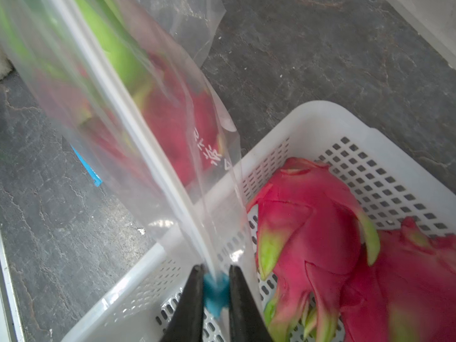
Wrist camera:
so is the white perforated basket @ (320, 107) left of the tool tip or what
no
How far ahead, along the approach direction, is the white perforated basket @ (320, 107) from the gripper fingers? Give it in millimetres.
139 millimetres
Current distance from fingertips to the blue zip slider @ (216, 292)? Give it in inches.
0.5 inches
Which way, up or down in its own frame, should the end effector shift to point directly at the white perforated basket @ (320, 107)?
up
